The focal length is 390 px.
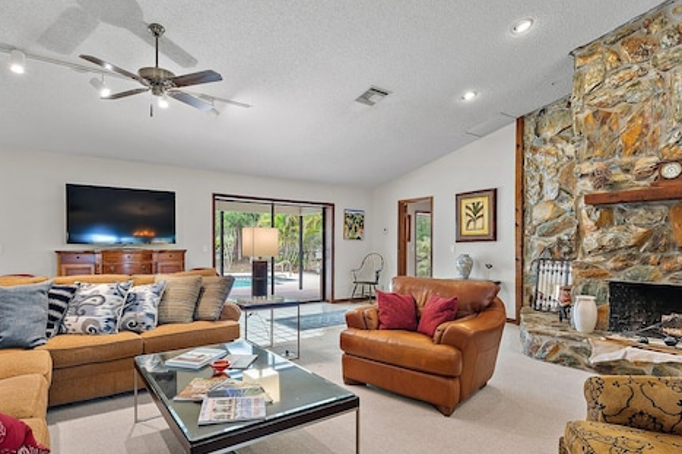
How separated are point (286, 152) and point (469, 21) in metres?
3.29

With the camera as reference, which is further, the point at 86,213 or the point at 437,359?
the point at 86,213

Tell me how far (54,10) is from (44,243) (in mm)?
3504

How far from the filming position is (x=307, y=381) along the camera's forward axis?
2.10 m

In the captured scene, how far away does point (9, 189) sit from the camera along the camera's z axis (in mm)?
4975

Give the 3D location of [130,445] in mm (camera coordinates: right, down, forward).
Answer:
(-1234, 1289, 2207)

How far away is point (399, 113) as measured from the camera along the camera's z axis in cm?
519

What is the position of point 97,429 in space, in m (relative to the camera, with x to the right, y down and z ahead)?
(-1.55, 1.30, 2.39)

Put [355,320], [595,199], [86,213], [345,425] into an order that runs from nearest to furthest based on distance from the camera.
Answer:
[345,425] < [355,320] < [595,199] < [86,213]

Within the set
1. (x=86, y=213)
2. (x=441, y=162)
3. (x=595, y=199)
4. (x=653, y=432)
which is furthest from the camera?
(x=441, y=162)

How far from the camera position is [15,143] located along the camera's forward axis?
16.1 ft

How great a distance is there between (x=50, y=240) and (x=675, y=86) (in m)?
7.31

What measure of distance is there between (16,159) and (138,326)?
11.9ft

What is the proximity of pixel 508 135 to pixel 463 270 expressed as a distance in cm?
217

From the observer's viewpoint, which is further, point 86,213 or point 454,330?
point 86,213

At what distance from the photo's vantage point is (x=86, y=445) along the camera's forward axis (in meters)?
2.20

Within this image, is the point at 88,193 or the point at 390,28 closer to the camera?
the point at 390,28

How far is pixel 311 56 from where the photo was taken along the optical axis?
3.79m

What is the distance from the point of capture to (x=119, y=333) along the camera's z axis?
300 cm

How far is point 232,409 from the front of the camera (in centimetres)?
170

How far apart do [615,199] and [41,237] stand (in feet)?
22.3

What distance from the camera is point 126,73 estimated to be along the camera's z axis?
2.71m

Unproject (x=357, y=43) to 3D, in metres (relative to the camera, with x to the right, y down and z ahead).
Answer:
(0.14, -1.66, 3.66)
